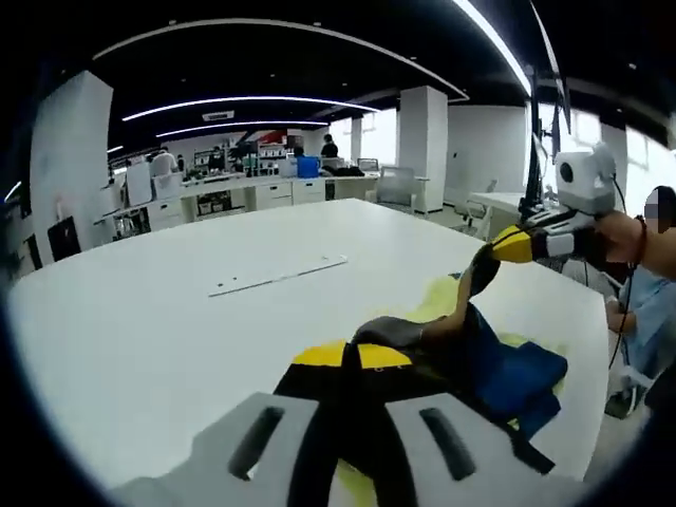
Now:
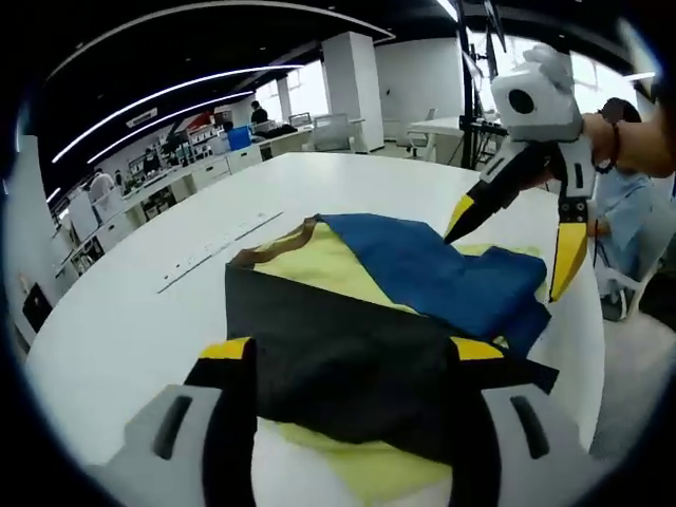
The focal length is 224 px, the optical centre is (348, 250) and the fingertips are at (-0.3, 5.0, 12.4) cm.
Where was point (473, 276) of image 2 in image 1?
[508, 364]
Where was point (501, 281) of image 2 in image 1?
[528, 373]
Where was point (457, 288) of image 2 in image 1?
[491, 373]
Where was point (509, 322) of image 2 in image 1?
[525, 408]
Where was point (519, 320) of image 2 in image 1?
[533, 408]
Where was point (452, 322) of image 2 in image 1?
[480, 400]
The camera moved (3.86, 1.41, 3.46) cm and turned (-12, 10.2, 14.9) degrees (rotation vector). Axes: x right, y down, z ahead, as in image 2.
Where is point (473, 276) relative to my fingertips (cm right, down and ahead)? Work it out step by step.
Match in image 1: (508, 364)
Lens distortion: too large to triangulate
Depth by eye ≈ 19.3 cm
Right of the camera ≈ 12.2 cm
Down from the camera ≈ 2.5 cm
Offset = (right, down, depth) - fingertips = (12.2, 2.5, 19.3) - (-0.3, 5.0, 12.4) = (12.5, -2.5, 6.9) cm
Would the fingertips close on that exact spot? no
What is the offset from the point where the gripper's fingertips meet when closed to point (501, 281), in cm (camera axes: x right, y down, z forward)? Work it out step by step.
Match in image 1: (528, 373)
Lens distortion: too large to triangulate
Depth by eye ≈ 16.7 cm
Right of the camera ≈ 13.8 cm
Down from the camera ≈ 2.8 cm
Offset = (right, down, depth) - fingertips = (13.8, 2.8, 16.7) - (-0.3, 5.0, 12.4) = (14.1, -2.2, 4.3) cm
Would the fingertips close on that exact spot? no
